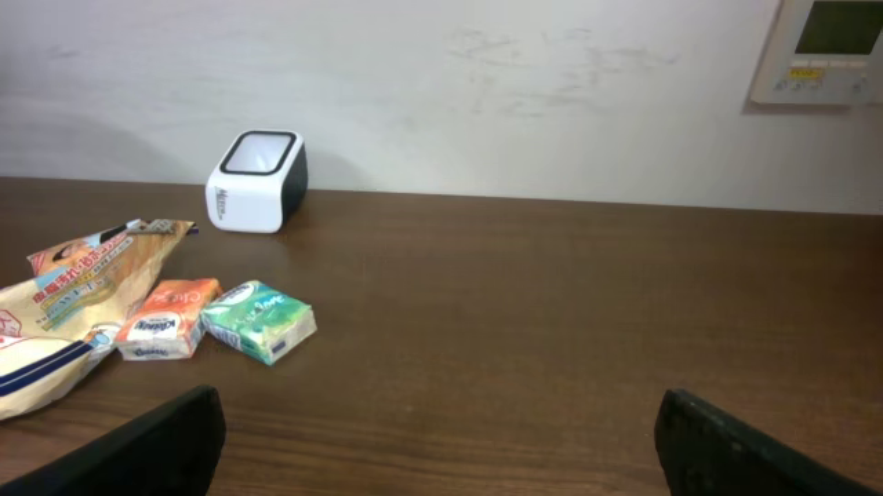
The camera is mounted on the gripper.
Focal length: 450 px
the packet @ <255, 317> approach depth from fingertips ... 22 centimeters
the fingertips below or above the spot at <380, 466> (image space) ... above
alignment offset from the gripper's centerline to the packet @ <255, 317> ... 14 centimeters left / 12 centimeters down
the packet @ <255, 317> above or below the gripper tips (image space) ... above
